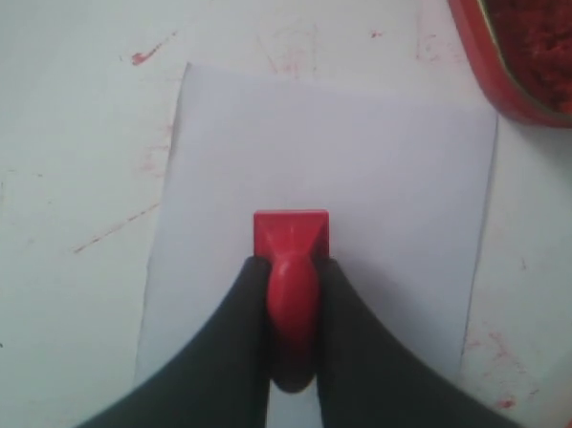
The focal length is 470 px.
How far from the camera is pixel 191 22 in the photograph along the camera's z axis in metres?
0.158

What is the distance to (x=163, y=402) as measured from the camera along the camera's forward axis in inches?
2.63

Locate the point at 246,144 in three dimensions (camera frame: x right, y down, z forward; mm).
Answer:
(-13, -23, 158)

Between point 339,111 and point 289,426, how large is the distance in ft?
0.342

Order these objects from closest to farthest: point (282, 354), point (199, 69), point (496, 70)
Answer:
point (282, 354) < point (496, 70) < point (199, 69)

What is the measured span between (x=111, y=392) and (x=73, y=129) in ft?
0.290

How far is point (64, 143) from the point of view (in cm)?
16.0

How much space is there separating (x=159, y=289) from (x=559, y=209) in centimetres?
13.4

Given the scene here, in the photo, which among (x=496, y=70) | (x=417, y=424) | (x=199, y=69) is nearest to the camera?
(x=417, y=424)

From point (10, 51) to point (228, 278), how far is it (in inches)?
4.23

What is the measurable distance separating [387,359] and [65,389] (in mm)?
127

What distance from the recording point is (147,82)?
15.9cm

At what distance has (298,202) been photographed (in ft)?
0.516

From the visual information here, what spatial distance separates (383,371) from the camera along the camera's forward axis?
0.241 feet

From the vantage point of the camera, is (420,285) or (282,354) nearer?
(282,354)

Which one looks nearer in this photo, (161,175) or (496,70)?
(496,70)

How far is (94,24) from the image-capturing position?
0.160m

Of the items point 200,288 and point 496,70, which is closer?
point 496,70

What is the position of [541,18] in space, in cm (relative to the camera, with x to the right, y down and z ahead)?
(8.3, -6.3, 15.1)

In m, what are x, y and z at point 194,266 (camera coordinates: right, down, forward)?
(-0.030, 0.017, 0.158)

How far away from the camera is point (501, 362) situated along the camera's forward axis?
157 millimetres

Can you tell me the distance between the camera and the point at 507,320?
6.16 inches

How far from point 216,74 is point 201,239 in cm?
5.6
